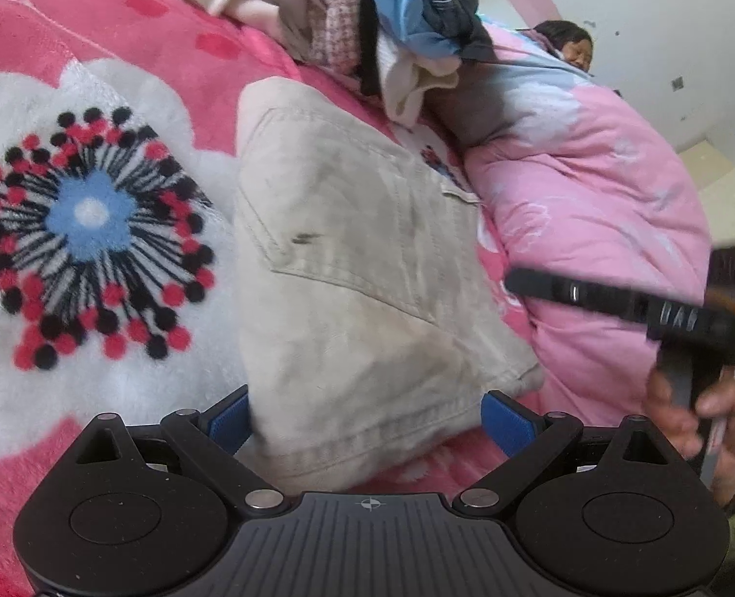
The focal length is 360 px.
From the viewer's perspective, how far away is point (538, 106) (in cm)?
44.6

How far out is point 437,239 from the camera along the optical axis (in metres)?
0.26

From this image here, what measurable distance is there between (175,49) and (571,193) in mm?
488

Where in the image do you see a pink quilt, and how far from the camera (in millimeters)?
(590,207), 411 millimeters

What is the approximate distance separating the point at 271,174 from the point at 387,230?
0.241 feet

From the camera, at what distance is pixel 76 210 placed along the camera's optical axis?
0.12m

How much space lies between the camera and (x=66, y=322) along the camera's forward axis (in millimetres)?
101

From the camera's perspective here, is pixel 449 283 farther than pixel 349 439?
Yes

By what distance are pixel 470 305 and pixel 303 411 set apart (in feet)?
0.59

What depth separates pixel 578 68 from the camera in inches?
35.31

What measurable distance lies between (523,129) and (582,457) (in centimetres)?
52.4

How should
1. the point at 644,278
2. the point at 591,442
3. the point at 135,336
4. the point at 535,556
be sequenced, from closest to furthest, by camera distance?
1. the point at 535,556
2. the point at 591,442
3. the point at 135,336
4. the point at 644,278

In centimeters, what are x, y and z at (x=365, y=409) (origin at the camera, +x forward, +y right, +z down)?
(13.7, -0.1, 4.3)

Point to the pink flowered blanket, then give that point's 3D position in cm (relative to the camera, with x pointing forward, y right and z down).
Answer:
(94, 222), at (12.1, -11.6, -3.3)

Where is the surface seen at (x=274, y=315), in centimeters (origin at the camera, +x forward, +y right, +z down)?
(14.1, -3.7, 0.7)

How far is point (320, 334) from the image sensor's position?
0.14m

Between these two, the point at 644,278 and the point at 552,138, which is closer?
the point at 644,278

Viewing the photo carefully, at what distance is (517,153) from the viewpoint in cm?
49.8

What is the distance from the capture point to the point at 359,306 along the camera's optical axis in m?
0.15
